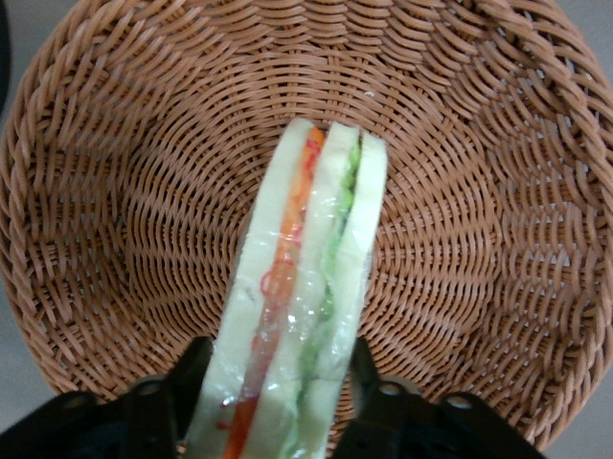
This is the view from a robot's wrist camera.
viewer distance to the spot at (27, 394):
26.6 centimetres
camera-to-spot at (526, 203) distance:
18.1 centimetres
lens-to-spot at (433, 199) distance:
19.7 centimetres
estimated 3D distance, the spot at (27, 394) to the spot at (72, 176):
18.5 centimetres
